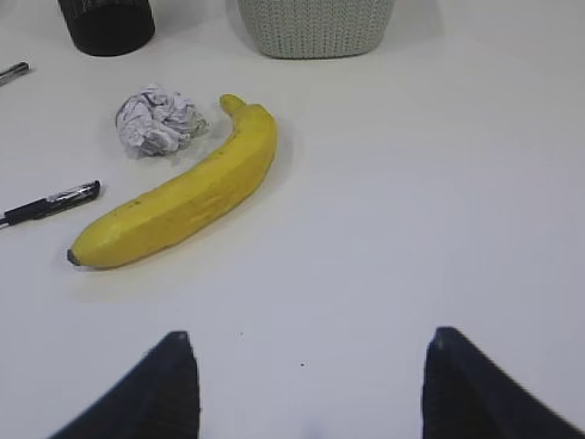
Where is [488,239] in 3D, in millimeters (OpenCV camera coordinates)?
(138, 14, 407)

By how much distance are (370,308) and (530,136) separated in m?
0.211

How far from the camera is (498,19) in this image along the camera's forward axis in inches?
22.69

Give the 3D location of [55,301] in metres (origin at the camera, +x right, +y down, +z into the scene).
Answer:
(-0.155, 0.054, 0.391)

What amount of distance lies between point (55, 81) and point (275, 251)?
0.921 ft

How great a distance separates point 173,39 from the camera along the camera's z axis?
1.890 ft

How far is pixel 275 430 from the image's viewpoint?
13.06 inches

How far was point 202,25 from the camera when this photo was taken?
58.9 cm

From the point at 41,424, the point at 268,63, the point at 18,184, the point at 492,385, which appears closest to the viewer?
the point at 492,385

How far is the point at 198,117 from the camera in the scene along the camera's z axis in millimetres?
470

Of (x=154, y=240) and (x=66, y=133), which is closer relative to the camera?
(x=154, y=240)

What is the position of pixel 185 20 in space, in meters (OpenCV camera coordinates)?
(-0.107, -0.200, 0.596)

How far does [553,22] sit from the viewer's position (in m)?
0.569

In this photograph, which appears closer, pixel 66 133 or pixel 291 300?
pixel 291 300

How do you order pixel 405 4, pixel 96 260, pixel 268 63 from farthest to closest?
pixel 405 4 → pixel 268 63 → pixel 96 260

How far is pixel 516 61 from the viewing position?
1.750 ft

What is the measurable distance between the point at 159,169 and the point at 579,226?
1.034ft

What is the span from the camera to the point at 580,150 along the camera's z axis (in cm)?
45.7

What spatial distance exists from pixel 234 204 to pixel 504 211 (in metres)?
0.196

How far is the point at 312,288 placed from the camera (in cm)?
38.9

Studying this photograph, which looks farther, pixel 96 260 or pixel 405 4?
pixel 405 4

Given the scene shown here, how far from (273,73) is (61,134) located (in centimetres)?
19.0

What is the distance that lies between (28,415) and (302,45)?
0.366 m
